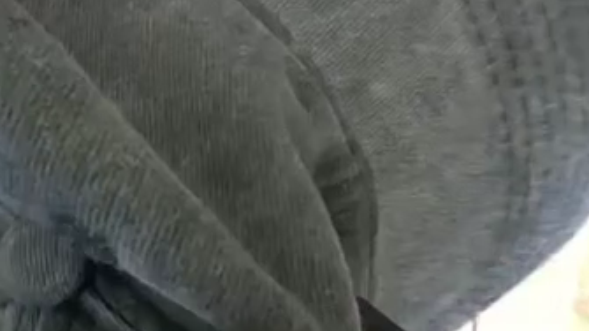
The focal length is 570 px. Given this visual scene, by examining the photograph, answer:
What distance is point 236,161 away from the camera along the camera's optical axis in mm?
84

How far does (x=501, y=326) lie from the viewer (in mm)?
348

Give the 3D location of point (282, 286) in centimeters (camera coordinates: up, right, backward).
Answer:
(-1.7, -0.2, -7.9)

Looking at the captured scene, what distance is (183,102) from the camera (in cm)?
8.4

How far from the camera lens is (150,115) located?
83mm

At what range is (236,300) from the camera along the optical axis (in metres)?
0.075

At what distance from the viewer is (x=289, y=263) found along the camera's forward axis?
0.266ft

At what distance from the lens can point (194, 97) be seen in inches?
3.34

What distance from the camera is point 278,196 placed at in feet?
0.274

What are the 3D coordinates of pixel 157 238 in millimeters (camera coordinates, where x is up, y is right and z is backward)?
(-10, -18, -75)

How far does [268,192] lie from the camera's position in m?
0.083
